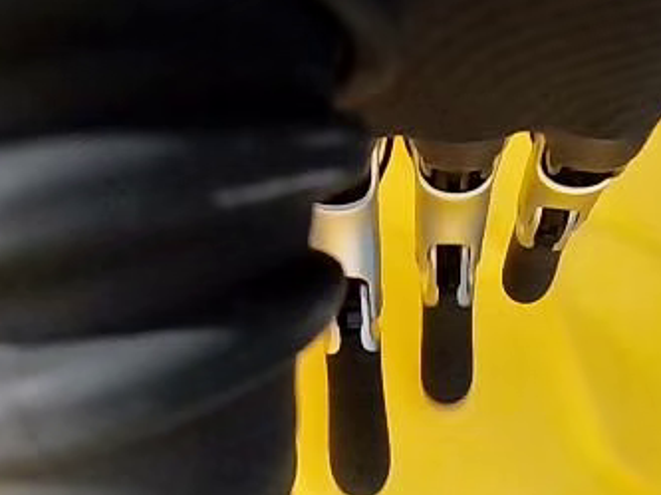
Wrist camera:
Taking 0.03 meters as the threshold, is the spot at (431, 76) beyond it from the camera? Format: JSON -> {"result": true}
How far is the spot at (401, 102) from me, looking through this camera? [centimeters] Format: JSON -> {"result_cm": 7.9}
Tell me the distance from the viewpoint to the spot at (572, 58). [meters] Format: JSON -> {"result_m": 0.074}
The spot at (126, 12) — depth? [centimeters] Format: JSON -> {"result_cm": 5.0}
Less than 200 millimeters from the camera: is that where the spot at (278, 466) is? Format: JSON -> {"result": true}
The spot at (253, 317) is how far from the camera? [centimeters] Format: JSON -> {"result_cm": 5.8}
